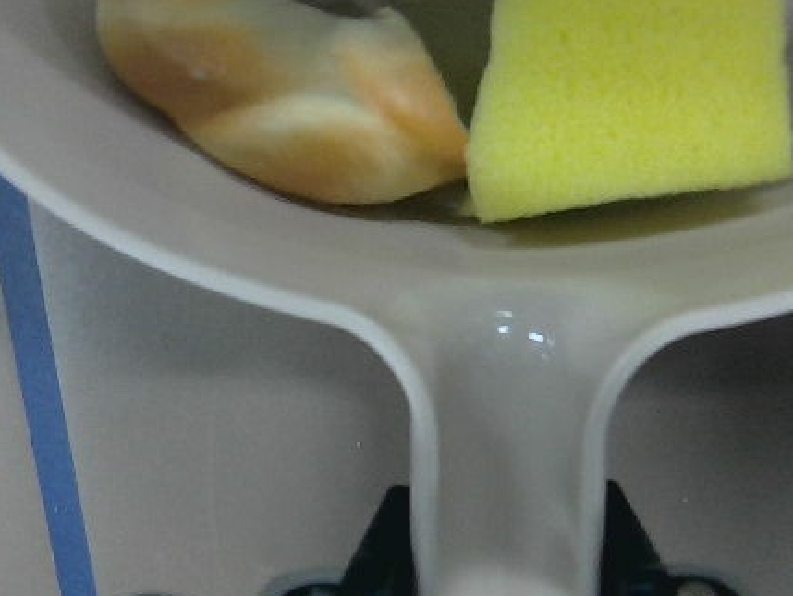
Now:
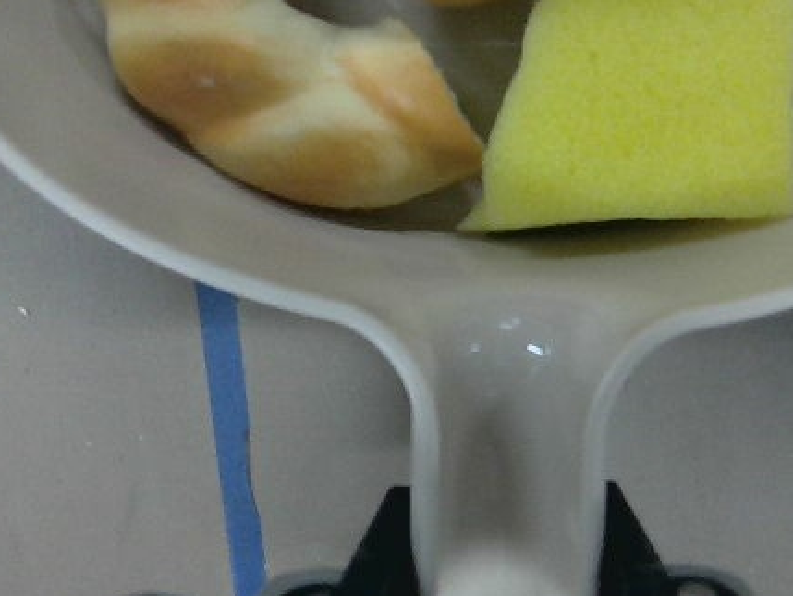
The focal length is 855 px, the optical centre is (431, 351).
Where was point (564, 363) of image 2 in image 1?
moved
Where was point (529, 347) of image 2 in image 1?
moved
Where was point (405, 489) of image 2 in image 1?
on the gripper
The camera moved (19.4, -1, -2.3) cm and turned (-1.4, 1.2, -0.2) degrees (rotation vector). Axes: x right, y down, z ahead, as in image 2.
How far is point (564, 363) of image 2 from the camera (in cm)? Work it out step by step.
In image 1: it moved, so can't triangulate
Depth by eye ≈ 13.5 cm
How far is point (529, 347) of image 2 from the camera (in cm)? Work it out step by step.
In image 1: it moved, so can't triangulate
Depth by eye ≈ 13.7 cm
